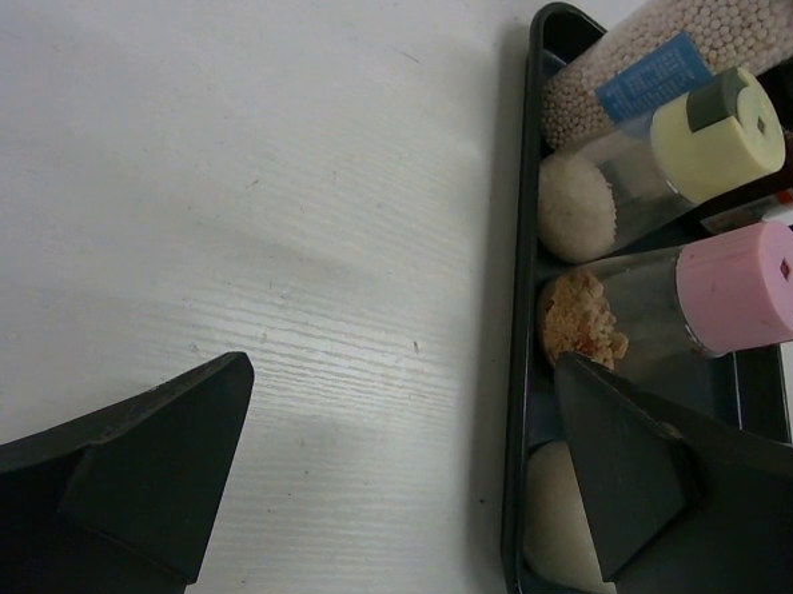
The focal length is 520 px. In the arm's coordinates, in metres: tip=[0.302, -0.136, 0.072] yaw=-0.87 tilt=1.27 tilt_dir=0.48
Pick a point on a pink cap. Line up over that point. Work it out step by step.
Pink cap: at (745, 282)
Spot straight below the gripper: (315, 392)
Offset right in the picture ≈ 0.120 m
Offset up in the picture ≈ 0.036 m
Picture right, in the arm's axes = (cos(yaw), sin(yaw)) = (cos(-0.87), sin(-0.87)) = (0.645, -0.764)
Picture up, in the arm's axes = (-sin(yaw), cos(yaw)) = (0.764, 0.645)
Move = offset right * picture right + offset up * picture up = 0.120 * (0.645, -0.764) + 0.036 * (0.764, 0.645) = (0.105, -0.068) m
Target = tip + move = (0.302, -0.136) + (0.105, -0.068) = (0.407, -0.204) m
Distance to move = sqrt(0.105^2 + (-0.068)^2) = 0.125 m
Already lined up (within 0.02 m)? 0.125 >= 0.02, so no
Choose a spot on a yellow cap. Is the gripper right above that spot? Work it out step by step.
Yellow cap: at (716, 138)
Spot straight below the gripper: (315, 392)
Offset right in the picture ≈ 0.118 m
Offset up in the picture ≈ 0.095 m
Picture right, in the arm's axes = (cos(yaw), sin(yaw)) = (cos(-0.87), sin(-0.87)) = (0.645, -0.764)
Picture up, in the arm's axes = (-sin(yaw), cos(yaw)) = (0.764, 0.645)
Move = offset right * picture right + offset up * picture up = 0.118 * (0.645, -0.764) + 0.095 * (0.764, 0.645) = (0.149, -0.029) m
Target = tip + move = (0.302, -0.136) + (0.149, -0.029) = (0.451, -0.165) m
Distance to move = sqrt(0.149^2 + (-0.029)^2) = 0.152 m
Lined up (within 0.02 m)? 0.152 >= 0.02, so no
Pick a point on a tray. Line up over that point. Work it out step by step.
Tray: at (740, 389)
Spot straight below the gripper: (315, 392)
Offset right in the picture ≈ 0.313 m
Offset up in the picture ≈ 0.025 m
Picture right, in the arm's axes = (cos(yaw), sin(yaw)) = (cos(-0.87), sin(-0.87)) = (0.645, -0.764)
Picture up, in the arm's axes = (-sin(yaw), cos(yaw)) = (0.764, 0.645)
Move = offset right * picture right + offset up * picture up = 0.313 * (0.645, -0.764) + 0.025 * (0.764, 0.645) = (0.221, -0.223) m
Target = tip + move = (0.302, -0.136) + (0.221, -0.223) = (0.523, -0.359) m
Distance to move = sqrt(0.221^2 + (-0.223)^2) = 0.314 m
Already lined up (within 0.02 m)? 0.314 >= 0.02, so no
